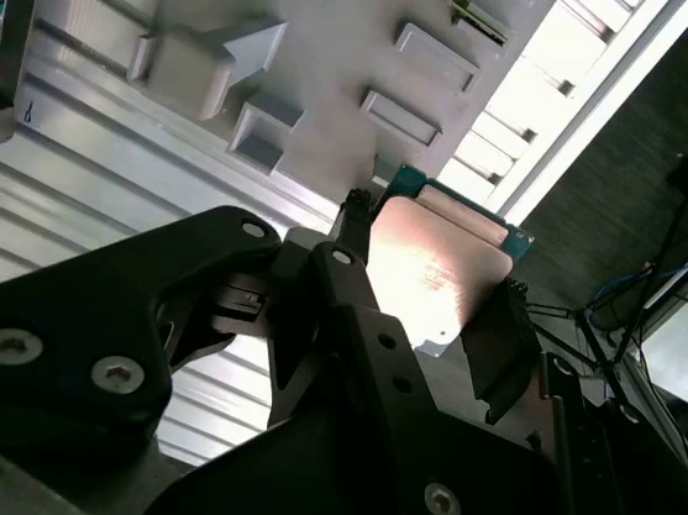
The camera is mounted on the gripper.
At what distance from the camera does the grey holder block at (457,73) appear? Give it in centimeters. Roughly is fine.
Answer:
Roughly 32 centimeters.
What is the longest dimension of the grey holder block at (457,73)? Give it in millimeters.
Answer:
Roughly 57 millimeters.
